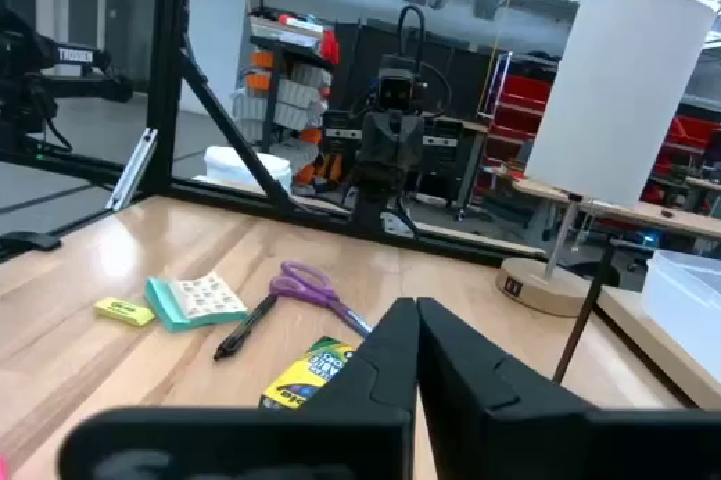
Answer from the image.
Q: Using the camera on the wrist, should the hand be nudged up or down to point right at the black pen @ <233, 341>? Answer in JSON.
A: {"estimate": "down"}
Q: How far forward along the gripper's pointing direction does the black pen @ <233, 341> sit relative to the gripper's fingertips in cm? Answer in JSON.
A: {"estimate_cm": 24.4}
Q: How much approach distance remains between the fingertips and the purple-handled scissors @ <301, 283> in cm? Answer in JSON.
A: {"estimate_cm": 38.1}
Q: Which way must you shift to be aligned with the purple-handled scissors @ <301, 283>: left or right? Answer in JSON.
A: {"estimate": "left"}
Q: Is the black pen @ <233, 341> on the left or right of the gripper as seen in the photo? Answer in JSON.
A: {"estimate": "left"}
